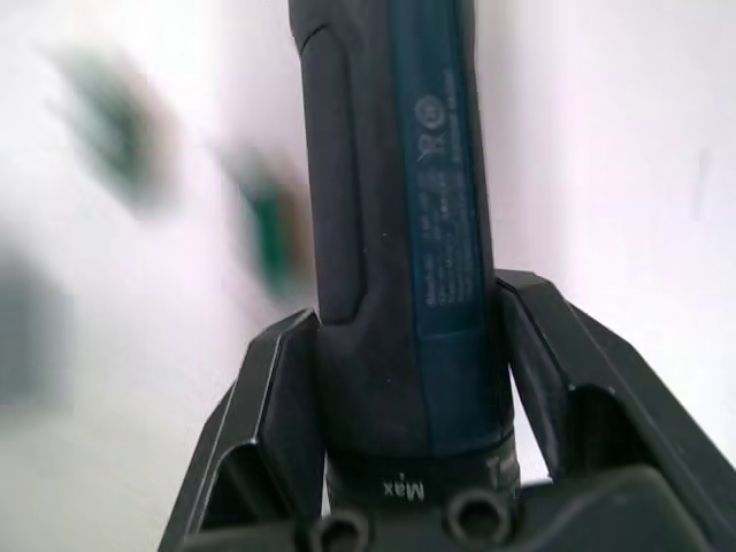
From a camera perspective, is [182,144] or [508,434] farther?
[182,144]

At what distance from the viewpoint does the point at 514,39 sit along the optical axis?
14.4 centimetres

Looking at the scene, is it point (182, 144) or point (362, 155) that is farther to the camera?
point (182, 144)

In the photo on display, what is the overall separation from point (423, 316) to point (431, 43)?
1.85 inches

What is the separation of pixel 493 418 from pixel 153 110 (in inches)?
7.26

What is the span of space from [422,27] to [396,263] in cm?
4.1

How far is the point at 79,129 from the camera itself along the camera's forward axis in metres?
0.204

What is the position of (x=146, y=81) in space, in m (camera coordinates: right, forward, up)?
(-0.095, 0.190, 0.082)

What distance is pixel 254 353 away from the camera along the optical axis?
0.078 metres

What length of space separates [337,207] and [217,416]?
1.62 inches

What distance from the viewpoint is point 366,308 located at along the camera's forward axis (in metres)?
0.079

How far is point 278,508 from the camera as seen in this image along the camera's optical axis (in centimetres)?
6.5

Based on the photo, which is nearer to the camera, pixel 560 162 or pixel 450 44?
pixel 450 44

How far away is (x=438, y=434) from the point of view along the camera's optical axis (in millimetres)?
77

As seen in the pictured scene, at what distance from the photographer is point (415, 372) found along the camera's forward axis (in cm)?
7.7

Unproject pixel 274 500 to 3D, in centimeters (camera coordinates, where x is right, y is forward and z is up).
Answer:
(-1.4, 6.5, -3.3)

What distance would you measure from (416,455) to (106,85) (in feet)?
0.681

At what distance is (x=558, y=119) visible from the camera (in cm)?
14.1

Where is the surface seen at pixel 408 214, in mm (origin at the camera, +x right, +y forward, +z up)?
(7, 76, 10)

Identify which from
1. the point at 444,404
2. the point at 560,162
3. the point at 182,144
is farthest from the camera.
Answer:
the point at 182,144

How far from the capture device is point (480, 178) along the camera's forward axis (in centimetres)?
8.1

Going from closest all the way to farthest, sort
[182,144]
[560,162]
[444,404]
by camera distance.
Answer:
[444,404], [560,162], [182,144]

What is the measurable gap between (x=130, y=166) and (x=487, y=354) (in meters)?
0.181
